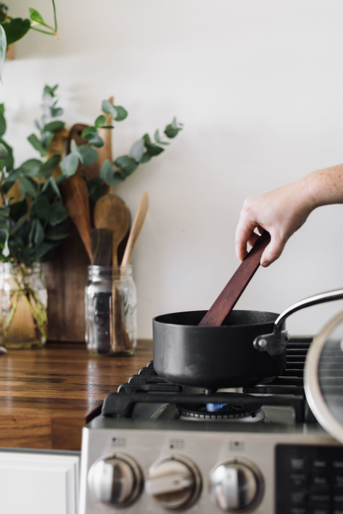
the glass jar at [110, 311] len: 165 mm
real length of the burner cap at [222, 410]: 115 mm
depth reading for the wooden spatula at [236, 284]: 945 mm
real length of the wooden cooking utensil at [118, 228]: 305 mm
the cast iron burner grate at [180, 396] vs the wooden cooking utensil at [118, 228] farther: The wooden cooking utensil
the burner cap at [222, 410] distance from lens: 916 mm
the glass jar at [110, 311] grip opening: 97 mm
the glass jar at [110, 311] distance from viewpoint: 1255 mm
